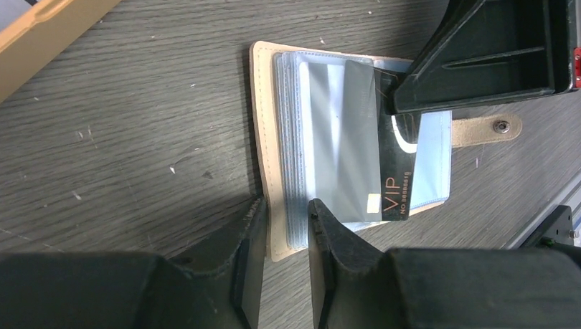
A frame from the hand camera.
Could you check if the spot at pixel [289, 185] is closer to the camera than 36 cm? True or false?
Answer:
true
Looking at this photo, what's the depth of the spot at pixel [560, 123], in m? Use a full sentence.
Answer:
From the lens, the spot at pixel [560, 123] is about 0.375 m away.
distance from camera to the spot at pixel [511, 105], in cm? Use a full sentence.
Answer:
The distance between the lens and the spot at pixel [511, 105] is 29.9 cm.
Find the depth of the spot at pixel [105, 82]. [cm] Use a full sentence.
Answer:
The distance between the lens and the spot at pixel [105, 82] is 11.5 cm.
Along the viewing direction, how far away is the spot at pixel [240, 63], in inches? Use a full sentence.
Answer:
The spot at pixel [240, 63] appears at a camera distance of 5.7 in.
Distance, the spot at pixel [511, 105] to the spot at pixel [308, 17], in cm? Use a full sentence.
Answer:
The spot at pixel [511, 105] and the spot at pixel [308, 17] are 24.7 cm apart.
